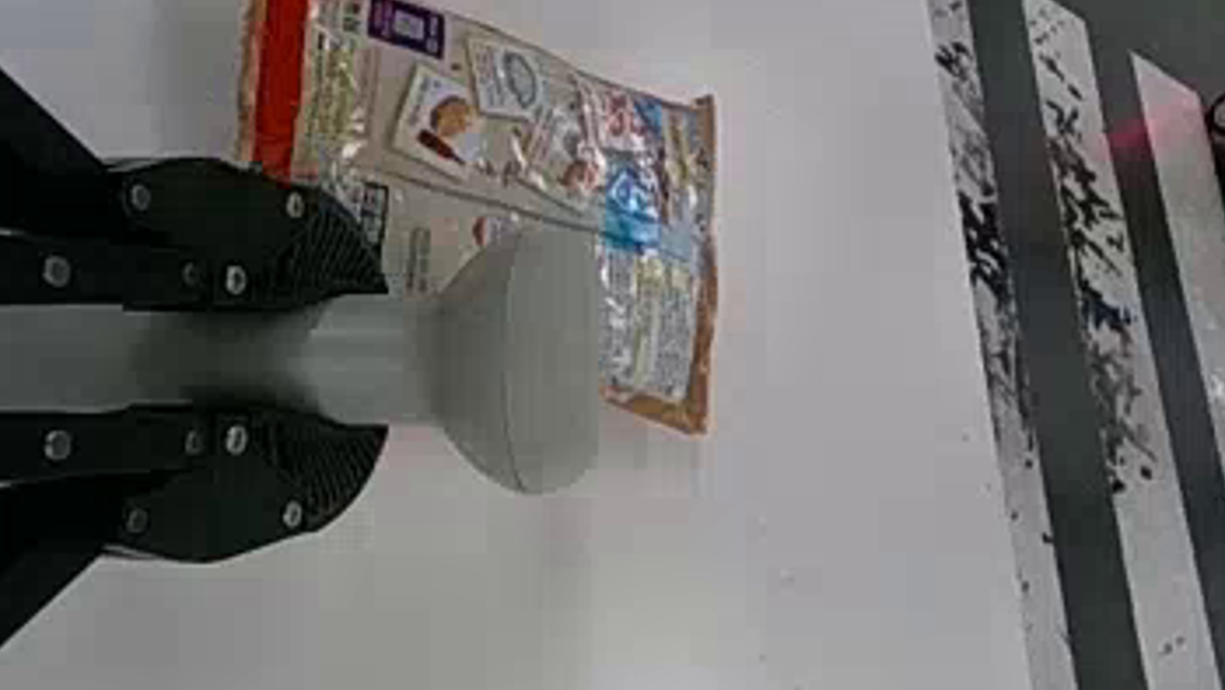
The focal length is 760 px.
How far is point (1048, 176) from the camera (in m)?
2.242
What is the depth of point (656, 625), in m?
0.347
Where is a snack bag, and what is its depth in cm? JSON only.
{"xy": [467, 138], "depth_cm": 29.5}
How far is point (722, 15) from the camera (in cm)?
47.2
